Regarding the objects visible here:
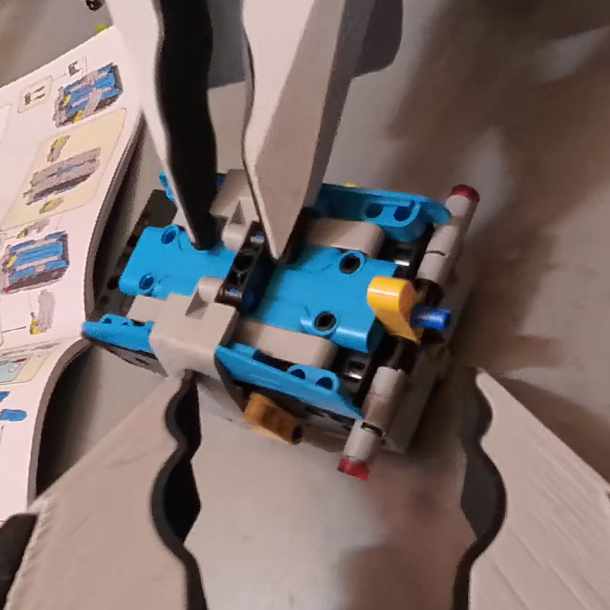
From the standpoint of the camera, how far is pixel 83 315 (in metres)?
0.243

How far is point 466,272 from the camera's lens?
0.529 ft

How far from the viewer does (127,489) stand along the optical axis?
0.090 meters

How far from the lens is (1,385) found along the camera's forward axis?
0.230m

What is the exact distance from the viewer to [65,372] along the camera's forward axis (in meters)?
0.242

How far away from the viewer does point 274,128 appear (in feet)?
0.453
